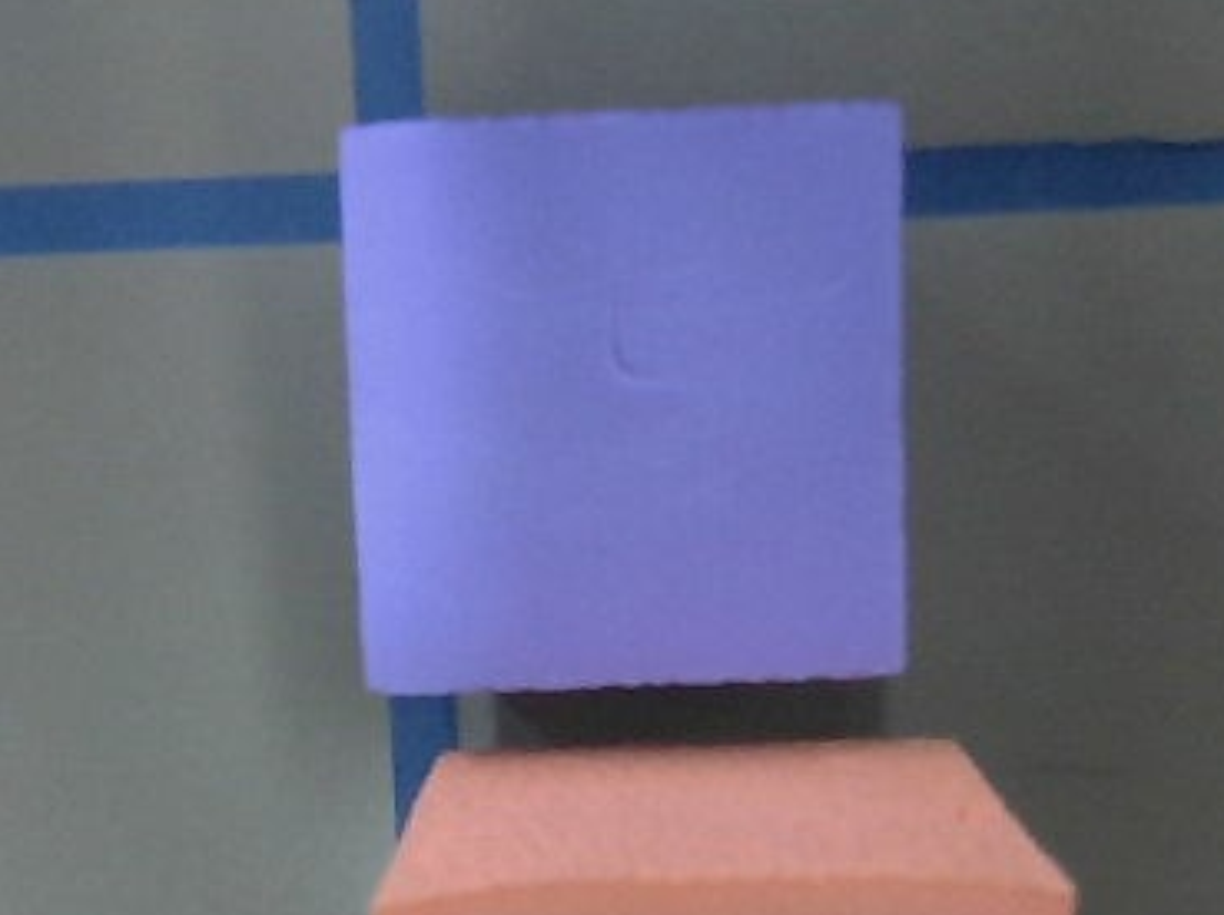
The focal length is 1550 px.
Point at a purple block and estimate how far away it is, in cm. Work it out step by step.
Position in the image: (621, 323)
Edges: (619, 112), (643, 685)
Apparent size = sqrt((643 - 619)**2 + (685 - 112)**2) = 574 px
True size ~ 6.0 cm
Depth = focal length * true size / apparent size = 1550 * 6.0 / 574 = 16.2 cm
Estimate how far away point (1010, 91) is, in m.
0.220
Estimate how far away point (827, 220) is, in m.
0.161
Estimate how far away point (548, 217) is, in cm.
16.2
